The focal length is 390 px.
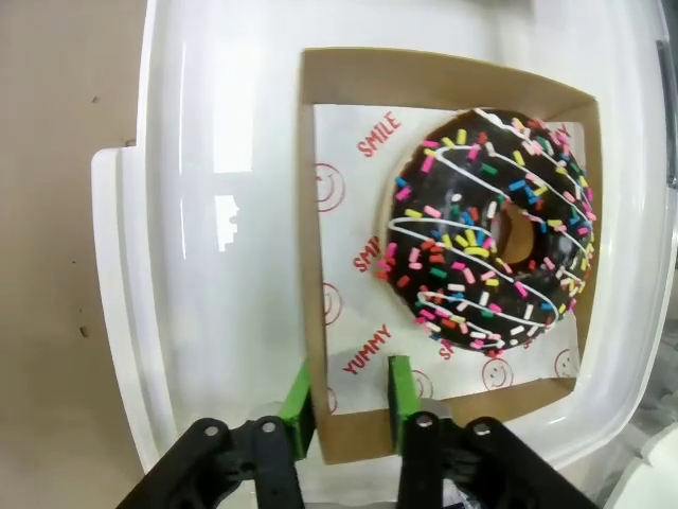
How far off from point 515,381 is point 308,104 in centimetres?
15.7

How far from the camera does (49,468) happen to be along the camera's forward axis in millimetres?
150

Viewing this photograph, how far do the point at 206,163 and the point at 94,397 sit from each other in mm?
114

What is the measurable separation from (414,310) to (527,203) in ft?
0.19

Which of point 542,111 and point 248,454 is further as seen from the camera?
point 542,111

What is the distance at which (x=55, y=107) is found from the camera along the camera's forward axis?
0.12 meters

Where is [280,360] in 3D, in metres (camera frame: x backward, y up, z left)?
(-0.154, -0.038, 0.022)

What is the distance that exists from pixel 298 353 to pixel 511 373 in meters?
0.10

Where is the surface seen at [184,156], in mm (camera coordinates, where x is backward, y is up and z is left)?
(-131, 40, 54)

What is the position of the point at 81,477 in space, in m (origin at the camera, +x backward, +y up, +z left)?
(-0.152, -0.112, 0.134)

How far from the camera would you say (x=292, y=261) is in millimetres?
146

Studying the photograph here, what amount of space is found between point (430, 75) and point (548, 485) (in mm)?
130

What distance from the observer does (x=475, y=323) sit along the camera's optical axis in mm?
132

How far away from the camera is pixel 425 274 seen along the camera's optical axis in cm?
13.0

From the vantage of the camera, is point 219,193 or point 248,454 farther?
point 219,193

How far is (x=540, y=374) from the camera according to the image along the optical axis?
17.3 cm

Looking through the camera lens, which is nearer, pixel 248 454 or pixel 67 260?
pixel 248 454

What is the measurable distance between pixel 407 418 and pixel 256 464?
4.5cm

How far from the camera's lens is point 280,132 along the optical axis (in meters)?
0.14

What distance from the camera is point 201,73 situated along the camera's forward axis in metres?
0.13

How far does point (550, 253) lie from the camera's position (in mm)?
132
